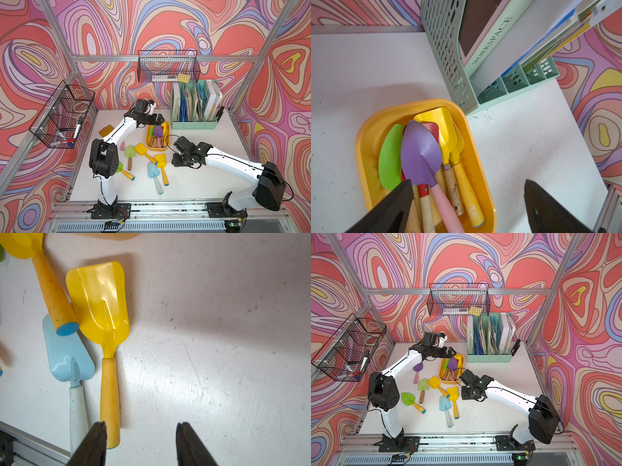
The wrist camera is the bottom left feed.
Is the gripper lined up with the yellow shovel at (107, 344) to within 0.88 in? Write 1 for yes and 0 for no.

0

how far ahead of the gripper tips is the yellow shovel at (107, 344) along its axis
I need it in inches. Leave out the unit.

5

